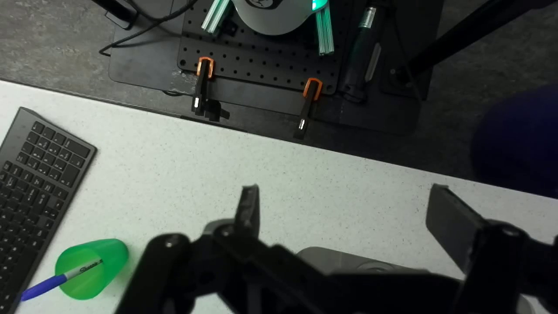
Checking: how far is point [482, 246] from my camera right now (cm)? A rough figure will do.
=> 10 centimetres
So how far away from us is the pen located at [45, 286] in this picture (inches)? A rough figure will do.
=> 17 inches
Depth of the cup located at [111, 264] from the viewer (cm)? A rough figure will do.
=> 47 centimetres
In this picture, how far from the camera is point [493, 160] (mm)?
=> 1163 millimetres
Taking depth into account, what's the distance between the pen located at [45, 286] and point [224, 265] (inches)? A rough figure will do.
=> 18 inches
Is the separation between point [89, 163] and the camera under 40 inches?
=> yes
